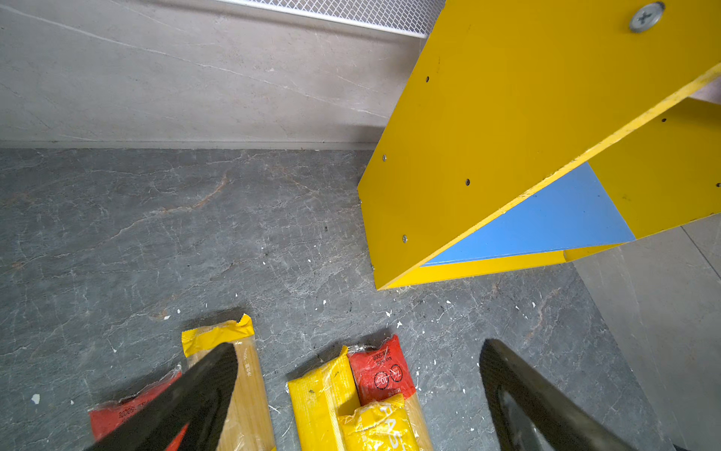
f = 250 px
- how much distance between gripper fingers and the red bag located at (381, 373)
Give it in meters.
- Around 0.314 meters
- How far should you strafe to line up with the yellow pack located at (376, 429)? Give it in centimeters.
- Right: 2.3 centimeters
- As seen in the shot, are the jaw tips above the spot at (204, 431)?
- Yes
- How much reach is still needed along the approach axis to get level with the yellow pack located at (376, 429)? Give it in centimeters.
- Around 10.6 centimeters
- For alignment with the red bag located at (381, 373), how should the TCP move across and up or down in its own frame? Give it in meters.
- Right: 0.033 meters / down: 0.265 meters
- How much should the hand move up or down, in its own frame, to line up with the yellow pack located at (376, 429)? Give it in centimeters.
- Down: 27.6 centimeters
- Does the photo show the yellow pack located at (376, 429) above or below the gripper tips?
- Below
